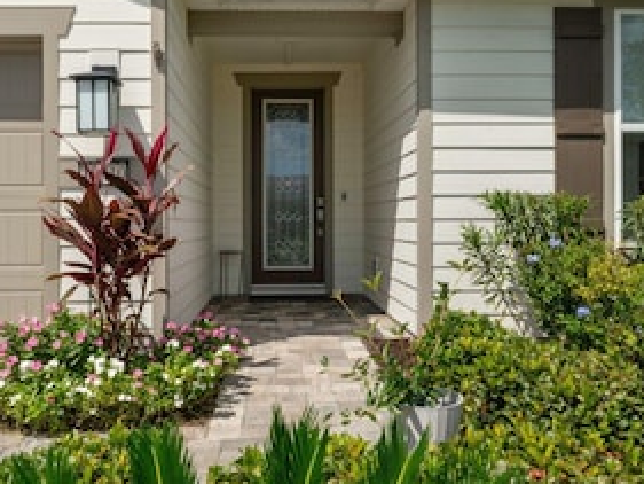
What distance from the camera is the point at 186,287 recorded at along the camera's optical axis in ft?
18.3

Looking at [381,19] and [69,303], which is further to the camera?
[381,19]

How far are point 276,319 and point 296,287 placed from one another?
1.52 m

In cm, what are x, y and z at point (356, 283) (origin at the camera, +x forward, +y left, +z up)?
(779, -39, -49)

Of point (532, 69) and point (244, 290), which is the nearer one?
point (532, 69)

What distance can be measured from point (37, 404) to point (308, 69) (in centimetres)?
527

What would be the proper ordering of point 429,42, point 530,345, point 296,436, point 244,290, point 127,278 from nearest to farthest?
1. point 296,436
2. point 530,345
3. point 127,278
4. point 429,42
5. point 244,290

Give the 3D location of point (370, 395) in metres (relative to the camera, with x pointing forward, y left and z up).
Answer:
(3.07, -0.22, -0.72)

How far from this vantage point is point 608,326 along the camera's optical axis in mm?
3629

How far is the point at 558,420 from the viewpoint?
2.62 meters

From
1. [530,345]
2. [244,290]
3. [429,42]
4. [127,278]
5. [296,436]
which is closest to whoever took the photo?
[296,436]

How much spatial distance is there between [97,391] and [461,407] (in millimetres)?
1907

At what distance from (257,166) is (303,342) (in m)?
3.04

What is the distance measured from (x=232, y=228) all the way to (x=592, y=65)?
429cm

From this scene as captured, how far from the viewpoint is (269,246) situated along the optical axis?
7.82m

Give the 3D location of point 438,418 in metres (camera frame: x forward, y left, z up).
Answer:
(2.91, -0.51, -0.78)

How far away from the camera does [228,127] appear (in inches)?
300

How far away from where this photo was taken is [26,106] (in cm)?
450

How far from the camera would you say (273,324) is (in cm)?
610

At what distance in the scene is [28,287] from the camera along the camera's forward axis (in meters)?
4.48

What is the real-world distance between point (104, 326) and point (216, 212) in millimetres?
3763

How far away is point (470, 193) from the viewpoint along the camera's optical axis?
5037 millimetres

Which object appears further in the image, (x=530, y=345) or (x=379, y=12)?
(x=379, y=12)
